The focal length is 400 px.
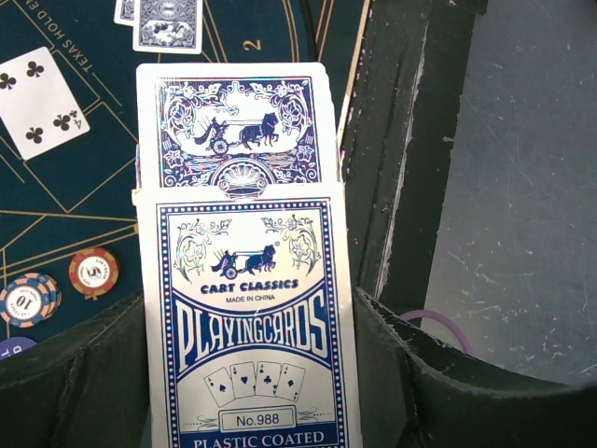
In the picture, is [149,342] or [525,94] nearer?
[149,342]

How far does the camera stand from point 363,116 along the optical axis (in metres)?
0.402

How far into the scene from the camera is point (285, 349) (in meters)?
0.086

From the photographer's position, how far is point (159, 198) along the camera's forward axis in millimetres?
121

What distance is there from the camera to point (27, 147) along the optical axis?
1.113 ft

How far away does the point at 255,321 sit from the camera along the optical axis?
11.9cm

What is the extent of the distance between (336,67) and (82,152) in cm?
25.4

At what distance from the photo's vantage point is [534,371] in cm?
40.7

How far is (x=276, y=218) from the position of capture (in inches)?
5.00

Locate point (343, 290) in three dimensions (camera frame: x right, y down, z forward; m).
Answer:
(0.014, 0.021, 0.127)

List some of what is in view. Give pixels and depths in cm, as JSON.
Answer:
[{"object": "blue-orange chip", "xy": [29, 298], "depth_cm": 31.6}]

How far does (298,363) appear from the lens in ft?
0.259

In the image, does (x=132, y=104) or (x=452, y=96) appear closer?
(x=132, y=104)

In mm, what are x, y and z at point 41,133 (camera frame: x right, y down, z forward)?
(-229, -80, 342)

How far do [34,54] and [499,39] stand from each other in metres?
0.463

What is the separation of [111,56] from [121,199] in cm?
13.4

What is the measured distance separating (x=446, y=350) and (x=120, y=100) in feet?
1.192
